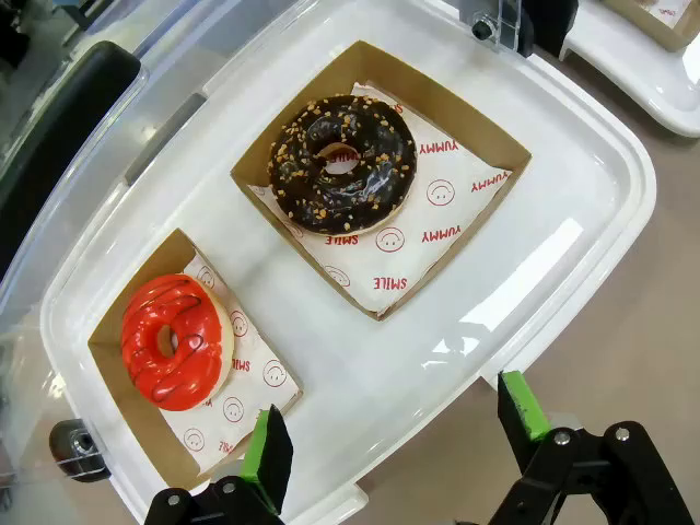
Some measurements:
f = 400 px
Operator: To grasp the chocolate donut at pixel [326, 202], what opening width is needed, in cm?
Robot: Edge to edge, the chocolate donut at pixel [326, 202] spans 9.1 centimetres.
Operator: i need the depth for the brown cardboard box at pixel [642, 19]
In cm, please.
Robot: The camera is separated from the brown cardboard box at pixel [642, 19] by 20.3 centimetres.
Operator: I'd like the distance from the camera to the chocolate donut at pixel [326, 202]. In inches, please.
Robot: From the viewpoint of this photo, the chocolate donut at pixel [326, 202] is 9.0 inches away.
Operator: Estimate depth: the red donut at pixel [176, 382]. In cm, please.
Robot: From the viewpoint of this photo, the red donut at pixel [176, 382] is 23.6 centimetres away.
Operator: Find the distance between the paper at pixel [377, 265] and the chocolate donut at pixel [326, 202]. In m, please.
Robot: Measured in 3D, the distance from the paper at pixel [377, 265] to the chocolate donut at pixel [326, 202] is 0.051 metres.
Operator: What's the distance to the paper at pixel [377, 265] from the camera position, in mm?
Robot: In camera coordinates, the paper at pixel [377, 265] has a depth of 247 millimetres.
